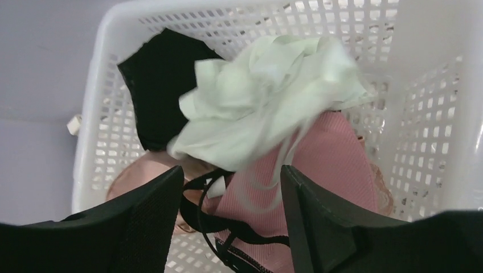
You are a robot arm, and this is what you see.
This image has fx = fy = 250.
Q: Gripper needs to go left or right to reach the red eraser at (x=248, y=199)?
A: There isn't a red eraser in this view.
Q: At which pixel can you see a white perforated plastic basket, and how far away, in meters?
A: (x=94, y=114), 0.285m
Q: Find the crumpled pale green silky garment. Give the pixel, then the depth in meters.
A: (x=256, y=102), 0.200m
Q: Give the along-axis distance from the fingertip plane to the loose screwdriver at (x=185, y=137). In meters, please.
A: I can't tell, because I don't see any loose screwdriver.
